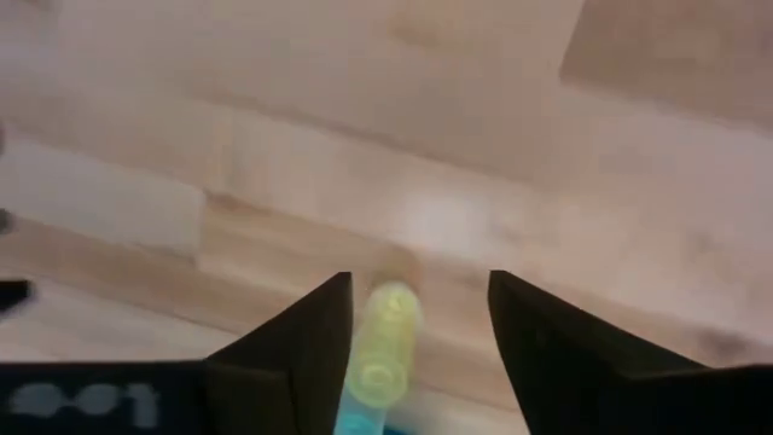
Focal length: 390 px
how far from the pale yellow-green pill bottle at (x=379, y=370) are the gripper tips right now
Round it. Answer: About 4 cm.
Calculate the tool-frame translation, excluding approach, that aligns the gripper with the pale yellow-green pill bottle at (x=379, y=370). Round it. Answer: Left: 1 cm, then down: 4 cm.
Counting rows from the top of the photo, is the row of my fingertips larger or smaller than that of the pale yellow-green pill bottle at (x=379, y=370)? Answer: Smaller.
